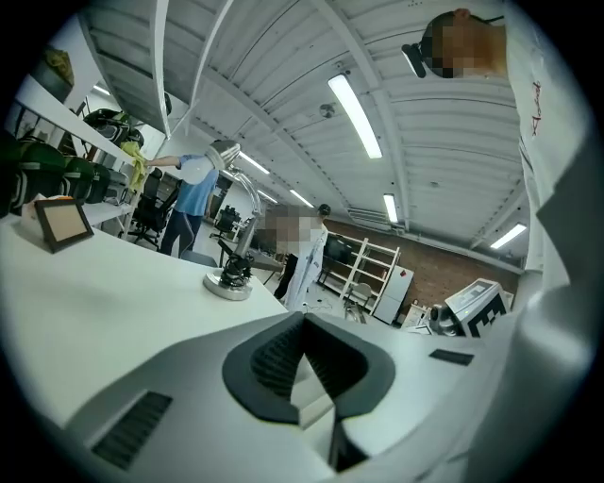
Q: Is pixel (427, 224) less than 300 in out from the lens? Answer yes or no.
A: yes
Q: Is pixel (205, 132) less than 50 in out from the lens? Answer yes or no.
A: no
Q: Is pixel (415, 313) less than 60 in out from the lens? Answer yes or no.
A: no
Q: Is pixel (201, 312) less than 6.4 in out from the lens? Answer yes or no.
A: no
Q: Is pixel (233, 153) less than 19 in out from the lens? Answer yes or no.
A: yes
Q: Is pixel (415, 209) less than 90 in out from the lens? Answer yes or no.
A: no
